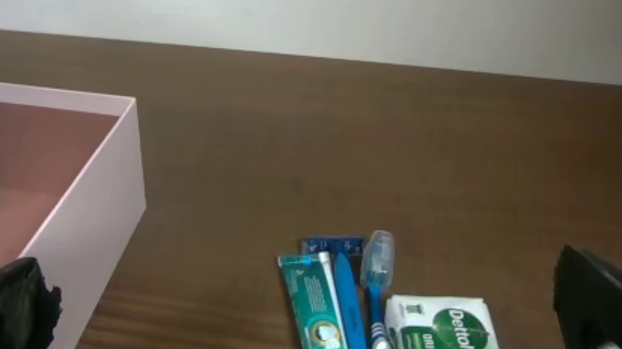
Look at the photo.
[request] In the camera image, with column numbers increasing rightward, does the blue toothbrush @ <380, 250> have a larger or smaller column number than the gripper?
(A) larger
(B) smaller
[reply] A
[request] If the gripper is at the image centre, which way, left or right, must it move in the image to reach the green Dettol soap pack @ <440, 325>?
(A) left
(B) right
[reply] B
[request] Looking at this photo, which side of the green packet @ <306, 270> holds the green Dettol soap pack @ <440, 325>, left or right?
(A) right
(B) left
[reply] A
